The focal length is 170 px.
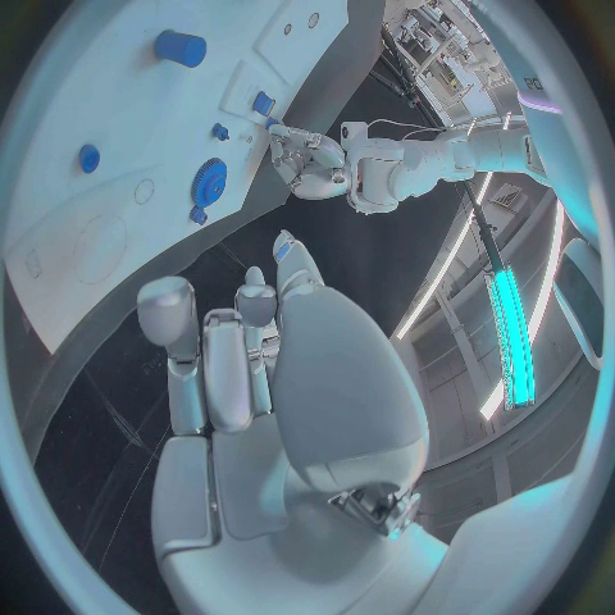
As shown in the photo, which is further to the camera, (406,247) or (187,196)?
(406,247)

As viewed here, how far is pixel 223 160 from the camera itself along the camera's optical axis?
0.20 meters

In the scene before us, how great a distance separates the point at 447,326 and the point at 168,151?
341.2 cm

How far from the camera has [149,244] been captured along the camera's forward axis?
6.32 inches

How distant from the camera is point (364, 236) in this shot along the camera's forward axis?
41.70 inches

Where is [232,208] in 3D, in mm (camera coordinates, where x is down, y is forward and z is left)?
(-171, 334, 150)

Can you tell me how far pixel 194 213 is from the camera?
0.21m

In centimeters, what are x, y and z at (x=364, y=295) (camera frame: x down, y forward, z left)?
(-6.6, 117.9, -44.2)

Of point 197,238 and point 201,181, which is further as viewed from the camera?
point 197,238

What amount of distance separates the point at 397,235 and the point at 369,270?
0.961ft

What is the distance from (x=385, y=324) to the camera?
1245mm

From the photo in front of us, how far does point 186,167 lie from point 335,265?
1034 mm

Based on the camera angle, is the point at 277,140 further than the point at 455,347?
No

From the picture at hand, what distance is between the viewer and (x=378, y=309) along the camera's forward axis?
3.968 feet

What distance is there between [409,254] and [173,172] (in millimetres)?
1342

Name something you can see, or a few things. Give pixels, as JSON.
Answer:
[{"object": "blue cylinder", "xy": [180, 50]}]

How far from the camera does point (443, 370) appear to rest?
2238 mm

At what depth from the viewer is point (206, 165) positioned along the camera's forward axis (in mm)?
174
